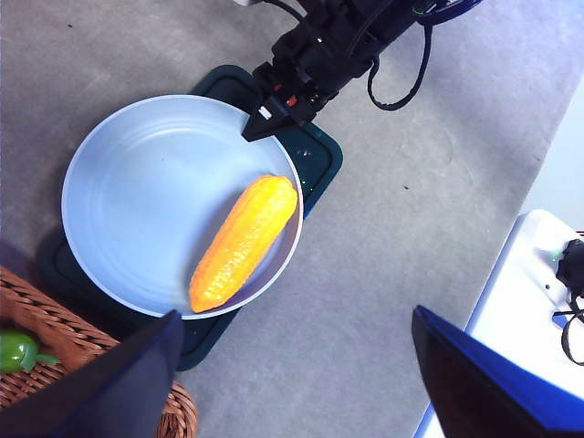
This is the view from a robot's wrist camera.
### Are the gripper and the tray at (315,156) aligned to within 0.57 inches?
no

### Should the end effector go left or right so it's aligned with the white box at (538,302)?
right

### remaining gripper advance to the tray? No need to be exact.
approximately 13 inches

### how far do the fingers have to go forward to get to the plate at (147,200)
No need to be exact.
approximately 10 inches

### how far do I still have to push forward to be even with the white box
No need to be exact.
approximately 11 inches

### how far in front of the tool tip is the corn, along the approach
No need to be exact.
approximately 8 inches

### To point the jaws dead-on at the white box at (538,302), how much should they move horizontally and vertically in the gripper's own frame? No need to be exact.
10 inches right, 7 inches down

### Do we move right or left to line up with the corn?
left

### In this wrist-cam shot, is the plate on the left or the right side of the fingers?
left

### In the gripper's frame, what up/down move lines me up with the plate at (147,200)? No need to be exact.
2 inches down

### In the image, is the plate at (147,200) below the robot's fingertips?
no

